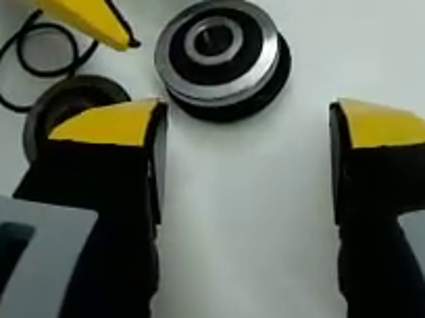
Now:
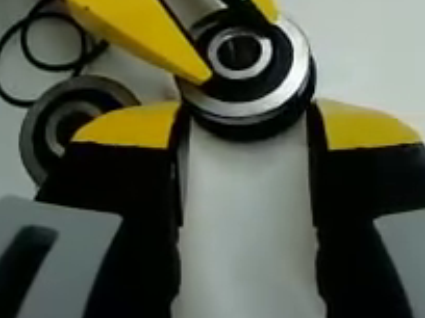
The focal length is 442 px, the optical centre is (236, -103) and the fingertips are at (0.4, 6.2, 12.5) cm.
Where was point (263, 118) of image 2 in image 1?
[236, 99]
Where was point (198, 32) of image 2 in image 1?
[178, 23]
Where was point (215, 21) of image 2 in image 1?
[194, 13]
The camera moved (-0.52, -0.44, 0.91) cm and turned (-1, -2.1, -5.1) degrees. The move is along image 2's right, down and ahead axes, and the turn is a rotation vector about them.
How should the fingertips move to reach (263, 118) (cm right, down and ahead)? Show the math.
In image 1: (236, 99)
Lens distortion: too large to triangulate
Estimated depth ≈ 11.0 cm
Right of the camera ≈ 0.7 cm
Down from the camera ≈ 6.1 cm
From the fingertips = (right, down, depth) − fingertips = (0.7, 6.1, 11.0) − (0.4, 6.2, 12.5) = (0.3, -0.1, -1.5) cm
Between the fingers? yes
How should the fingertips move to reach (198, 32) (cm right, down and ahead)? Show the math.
In image 1: (178, 23)
Lens distortion: small
With the camera's turn undone = (178, 23) rotated by (1, 2.1, 5.1) degrees = (184, 9)
Parallax in y = 9 − 32 = -23 px
Pixels from centre = 9 − (-103) = 112 px
Depth = (focal length × move down − pixels from centre × move ahead) / parallax = (442 × (-0.44) − 112 × 0.91) / (-23) = (-194.48 − 101.92) / (-23) = -296.4 / (-23) = 12.9 cm
Right of the camera ≈ -1.1 cm
Down from the camera ≈ 4.1 cm
From the fingertips = (right, down, depth) − fingertips = (-1.1, 4.1, 12.9) − (0.4, 6.2, 12.5) = (-1.5, -2.1, 0.4) cm
Between the fingers? no
